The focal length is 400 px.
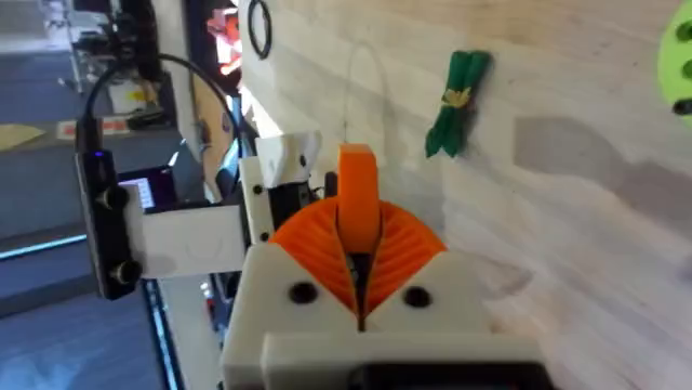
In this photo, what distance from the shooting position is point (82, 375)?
2.432m

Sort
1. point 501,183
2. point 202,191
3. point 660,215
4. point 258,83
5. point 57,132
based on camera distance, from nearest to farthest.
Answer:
point 660,215 → point 501,183 → point 258,83 → point 202,191 → point 57,132

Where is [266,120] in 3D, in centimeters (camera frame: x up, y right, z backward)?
(14.3, -17.6, -82.6)

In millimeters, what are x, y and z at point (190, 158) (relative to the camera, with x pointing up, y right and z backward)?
(219, -1138, -2814)

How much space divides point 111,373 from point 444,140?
2.896 meters

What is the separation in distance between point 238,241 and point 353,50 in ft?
0.933

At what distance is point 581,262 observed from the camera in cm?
29.1

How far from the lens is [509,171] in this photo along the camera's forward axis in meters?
0.329

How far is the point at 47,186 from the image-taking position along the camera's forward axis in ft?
9.022

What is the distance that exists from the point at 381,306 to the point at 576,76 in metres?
0.225

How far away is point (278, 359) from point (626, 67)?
0.260 meters

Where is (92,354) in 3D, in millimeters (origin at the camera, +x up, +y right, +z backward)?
(-1063, -1662, -2540)

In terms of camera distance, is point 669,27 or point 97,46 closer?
point 669,27

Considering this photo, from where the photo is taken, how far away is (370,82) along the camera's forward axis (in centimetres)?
47.5

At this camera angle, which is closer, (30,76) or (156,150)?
(156,150)

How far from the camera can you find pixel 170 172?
1.907 m

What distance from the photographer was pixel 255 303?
5.38 inches

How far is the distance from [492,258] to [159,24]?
9.097 feet

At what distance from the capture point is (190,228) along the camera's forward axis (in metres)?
0.337

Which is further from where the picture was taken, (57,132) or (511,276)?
(57,132)

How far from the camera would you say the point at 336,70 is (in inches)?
21.14

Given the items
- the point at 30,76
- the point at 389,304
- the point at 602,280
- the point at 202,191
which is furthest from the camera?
the point at 30,76

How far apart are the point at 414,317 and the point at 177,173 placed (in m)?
2.991
